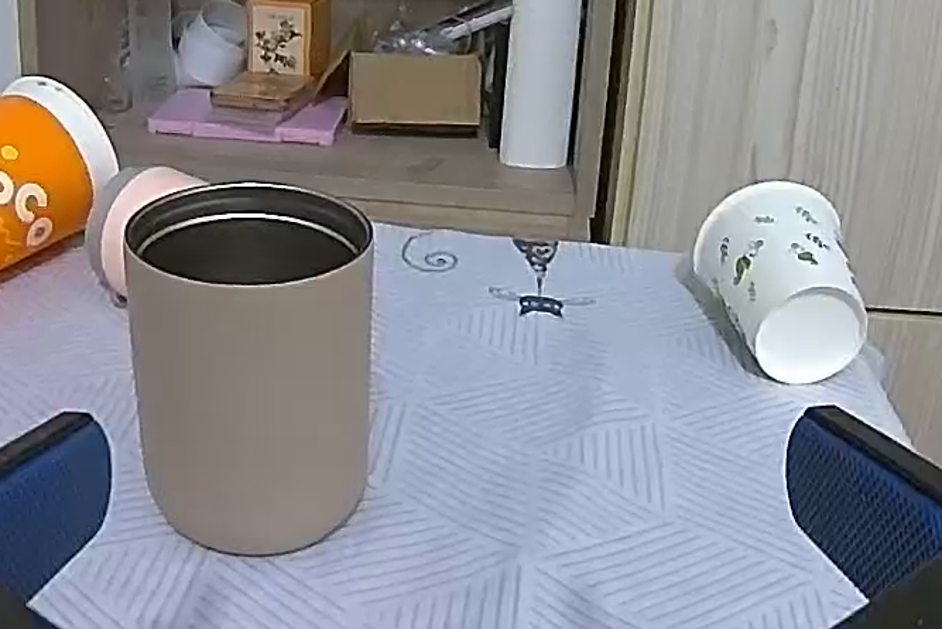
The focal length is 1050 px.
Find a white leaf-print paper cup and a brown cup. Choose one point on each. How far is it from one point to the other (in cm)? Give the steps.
White leaf-print paper cup: pixel (768, 252), depth: about 45.0 cm
Brown cup: pixel (243, 252), depth: about 33.7 cm
Offset in the image plane: about 20.9 cm
Depth offset = 45.0 - 33.7 = 11.3 cm
Straight-line distance = sqrt(offset in the image plane^2 + depth offset^2) = sqrt(20.9^2 + 11.3^2) = 23.8 cm
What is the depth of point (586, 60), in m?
0.840
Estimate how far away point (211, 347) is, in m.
0.288
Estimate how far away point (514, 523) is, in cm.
34.7
